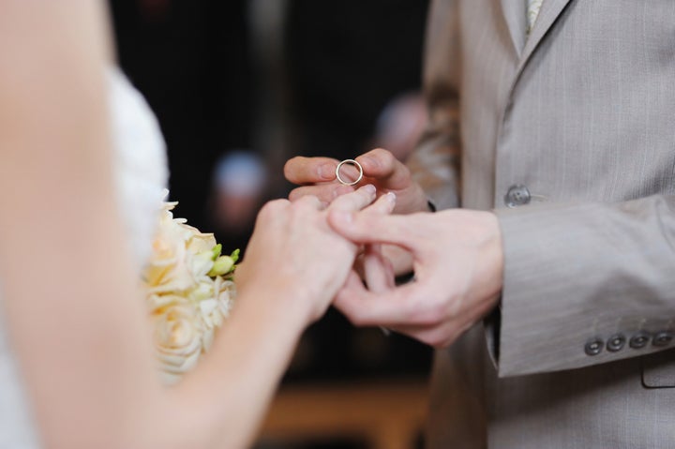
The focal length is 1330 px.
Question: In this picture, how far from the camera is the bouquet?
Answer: 45.4 in.

